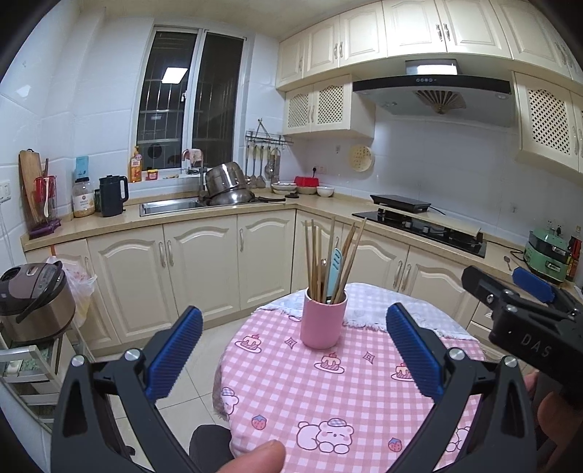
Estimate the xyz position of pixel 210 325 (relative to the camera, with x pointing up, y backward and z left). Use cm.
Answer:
(-53.4, -132.9, 54.3)

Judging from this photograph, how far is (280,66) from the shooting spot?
5.067 feet

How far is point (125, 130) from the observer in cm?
105.7

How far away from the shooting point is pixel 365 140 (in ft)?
5.12

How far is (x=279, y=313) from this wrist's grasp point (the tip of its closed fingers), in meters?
0.40

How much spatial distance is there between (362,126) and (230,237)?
117.9cm

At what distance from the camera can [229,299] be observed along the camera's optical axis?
1370mm

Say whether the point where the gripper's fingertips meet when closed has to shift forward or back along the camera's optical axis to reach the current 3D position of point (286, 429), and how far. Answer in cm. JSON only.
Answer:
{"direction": "forward", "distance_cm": 10.3}

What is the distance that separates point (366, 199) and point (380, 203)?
555mm

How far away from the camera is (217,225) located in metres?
1.18

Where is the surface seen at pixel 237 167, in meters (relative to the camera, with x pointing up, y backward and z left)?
(0.526, -1.458, 0.393)

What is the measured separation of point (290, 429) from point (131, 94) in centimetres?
186.0

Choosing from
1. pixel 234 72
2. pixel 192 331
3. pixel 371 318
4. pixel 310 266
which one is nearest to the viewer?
pixel 192 331

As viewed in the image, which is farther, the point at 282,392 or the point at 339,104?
the point at 339,104

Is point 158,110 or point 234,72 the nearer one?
point 158,110

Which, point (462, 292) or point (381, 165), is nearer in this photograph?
point (462, 292)

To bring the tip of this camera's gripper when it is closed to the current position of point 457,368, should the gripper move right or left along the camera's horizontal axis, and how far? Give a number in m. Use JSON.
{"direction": "right", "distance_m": 0.060}

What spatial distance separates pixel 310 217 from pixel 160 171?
3.812 feet

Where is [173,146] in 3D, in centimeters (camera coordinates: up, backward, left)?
(74.6, -142.2, 92.0)

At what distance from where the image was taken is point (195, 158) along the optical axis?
4.315 ft

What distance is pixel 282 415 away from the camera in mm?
258

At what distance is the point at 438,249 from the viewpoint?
80.4 centimetres

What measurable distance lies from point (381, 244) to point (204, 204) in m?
1.12

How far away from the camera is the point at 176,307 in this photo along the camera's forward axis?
1.14 meters

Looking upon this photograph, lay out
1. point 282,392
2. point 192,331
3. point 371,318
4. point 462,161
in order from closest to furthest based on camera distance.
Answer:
point 192,331 < point 282,392 < point 371,318 < point 462,161

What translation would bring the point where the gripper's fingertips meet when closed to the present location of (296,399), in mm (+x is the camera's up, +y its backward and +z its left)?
(-208, -157, -4)

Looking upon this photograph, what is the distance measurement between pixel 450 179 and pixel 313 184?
3.837 ft
